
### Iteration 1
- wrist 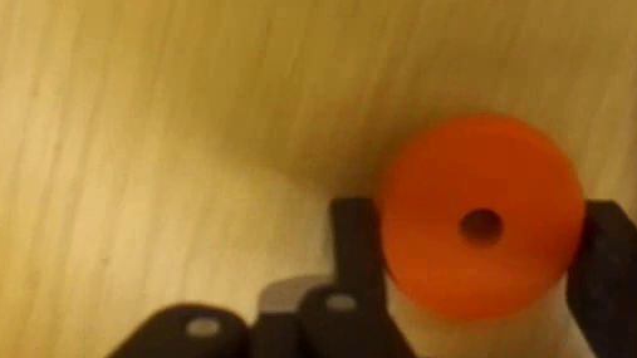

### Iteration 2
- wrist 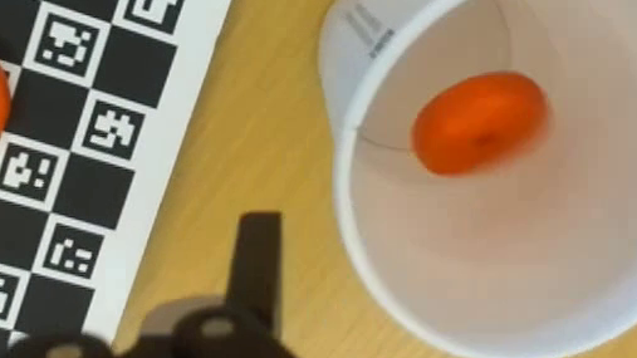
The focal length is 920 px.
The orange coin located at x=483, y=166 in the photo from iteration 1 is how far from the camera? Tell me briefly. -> The orange coin located at x=483, y=166 in the photo from iteration 1 sits about 15 cm away.
